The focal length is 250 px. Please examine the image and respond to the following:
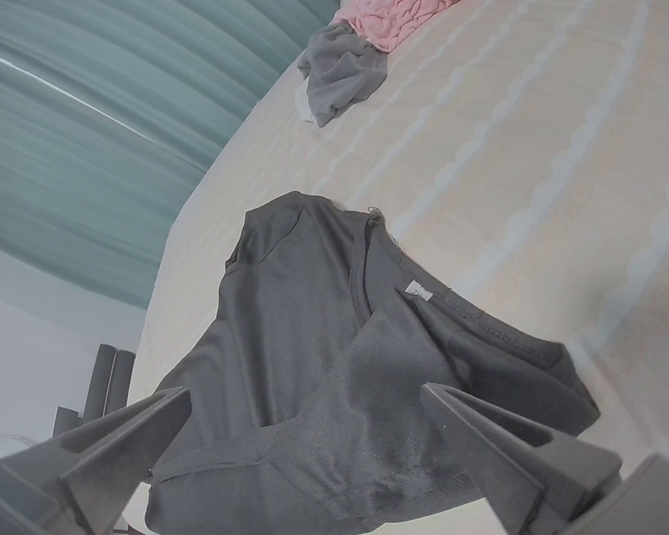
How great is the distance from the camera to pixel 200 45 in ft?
3.190

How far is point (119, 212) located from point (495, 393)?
2202 millimetres

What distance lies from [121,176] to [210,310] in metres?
1.659

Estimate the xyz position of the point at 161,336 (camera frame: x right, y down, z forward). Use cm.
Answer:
(-46.7, 19.1, 57.8)

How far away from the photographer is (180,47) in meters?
0.934

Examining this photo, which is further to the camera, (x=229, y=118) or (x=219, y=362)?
(x=229, y=118)

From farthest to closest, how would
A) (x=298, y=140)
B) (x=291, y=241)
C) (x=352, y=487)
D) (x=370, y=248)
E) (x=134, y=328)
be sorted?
(x=134, y=328) > (x=298, y=140) > (x=291, y=241) > (x=370, y=248) > (x=352, y=487)

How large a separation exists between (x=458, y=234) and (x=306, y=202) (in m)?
0.179

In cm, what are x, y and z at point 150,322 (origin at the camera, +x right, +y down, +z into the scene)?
(-65.1, 20.3, 74.8)

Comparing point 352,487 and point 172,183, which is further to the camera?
point 172,183

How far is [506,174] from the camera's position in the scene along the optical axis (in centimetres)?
16.5

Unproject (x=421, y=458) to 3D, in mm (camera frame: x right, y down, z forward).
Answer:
(52, 107, 121)

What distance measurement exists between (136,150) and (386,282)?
5.948ft

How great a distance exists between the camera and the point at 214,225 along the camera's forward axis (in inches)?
23.61

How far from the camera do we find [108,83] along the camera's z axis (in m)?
0.870

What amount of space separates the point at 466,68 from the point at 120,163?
190.4 cm

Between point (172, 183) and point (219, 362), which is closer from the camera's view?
point (219, 362)

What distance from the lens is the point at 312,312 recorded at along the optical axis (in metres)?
0.235

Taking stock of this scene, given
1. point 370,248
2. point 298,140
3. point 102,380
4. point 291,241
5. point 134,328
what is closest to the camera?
point 370,248

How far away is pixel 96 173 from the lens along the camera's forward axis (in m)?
1.199

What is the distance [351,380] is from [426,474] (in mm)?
74

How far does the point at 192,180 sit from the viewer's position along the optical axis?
1.506 m

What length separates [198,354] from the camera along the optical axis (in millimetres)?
360
